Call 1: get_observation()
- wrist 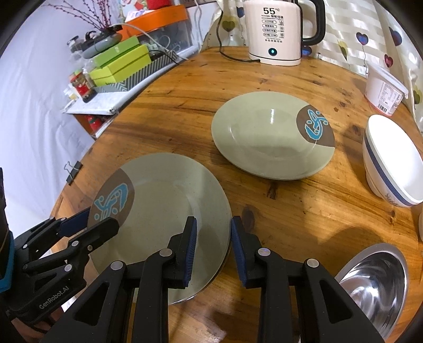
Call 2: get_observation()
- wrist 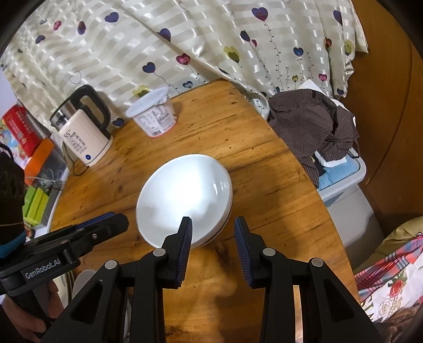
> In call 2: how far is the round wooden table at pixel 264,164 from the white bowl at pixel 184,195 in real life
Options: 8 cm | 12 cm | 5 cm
12 cm
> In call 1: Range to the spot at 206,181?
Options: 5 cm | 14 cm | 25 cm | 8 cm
14 cm
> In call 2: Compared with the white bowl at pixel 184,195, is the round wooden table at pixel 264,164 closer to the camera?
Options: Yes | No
No
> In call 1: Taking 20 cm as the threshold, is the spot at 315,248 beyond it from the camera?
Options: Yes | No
No
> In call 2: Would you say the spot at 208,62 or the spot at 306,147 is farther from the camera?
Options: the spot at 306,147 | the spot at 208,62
the spot at 306,147
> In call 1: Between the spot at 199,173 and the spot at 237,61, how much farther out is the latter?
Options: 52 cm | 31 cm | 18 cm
18 cm
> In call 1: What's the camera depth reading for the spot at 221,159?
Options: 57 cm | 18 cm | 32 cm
18 cm
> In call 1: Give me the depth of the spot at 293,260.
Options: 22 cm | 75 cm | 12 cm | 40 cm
12 cm
